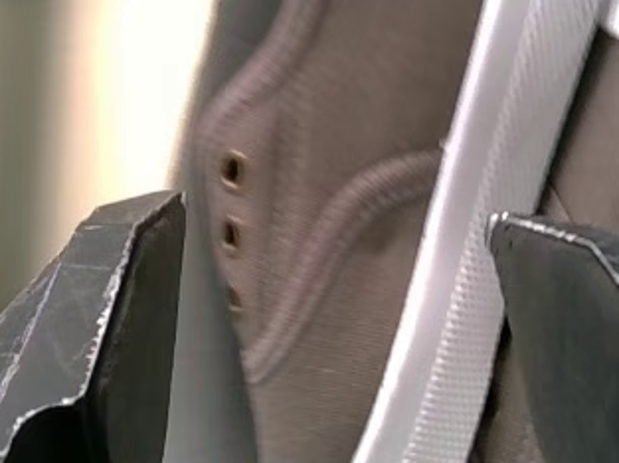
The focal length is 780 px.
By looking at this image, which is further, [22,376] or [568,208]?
[568,208]

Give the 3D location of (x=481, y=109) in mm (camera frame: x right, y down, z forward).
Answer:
(28, -20, 125)

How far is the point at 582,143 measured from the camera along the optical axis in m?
0.124

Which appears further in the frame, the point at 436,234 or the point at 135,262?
the point at 436,234

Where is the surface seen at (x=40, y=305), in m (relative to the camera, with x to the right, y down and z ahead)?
(-0.025, 0.007, 0.071)

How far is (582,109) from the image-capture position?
124 millimetres

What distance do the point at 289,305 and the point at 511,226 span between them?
5.7cm

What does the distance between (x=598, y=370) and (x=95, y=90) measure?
0.810ft

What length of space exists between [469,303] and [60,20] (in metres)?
0.233

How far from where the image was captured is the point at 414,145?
14.1cm

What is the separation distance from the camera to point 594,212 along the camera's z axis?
0.405 ft

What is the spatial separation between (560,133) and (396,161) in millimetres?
29

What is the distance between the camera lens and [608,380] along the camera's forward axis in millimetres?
78

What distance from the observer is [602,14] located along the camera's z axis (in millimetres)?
122

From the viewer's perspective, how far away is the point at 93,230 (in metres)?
0.080

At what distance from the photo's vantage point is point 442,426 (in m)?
0.136

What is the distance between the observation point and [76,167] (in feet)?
0.966

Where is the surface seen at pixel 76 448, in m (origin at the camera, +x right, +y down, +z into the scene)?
(-0.019, 0.017, 0.063)

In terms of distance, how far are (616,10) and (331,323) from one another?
0.074 m

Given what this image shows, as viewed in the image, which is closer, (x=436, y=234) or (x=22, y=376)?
(x=22, y=376)

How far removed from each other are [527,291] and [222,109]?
0.251ft
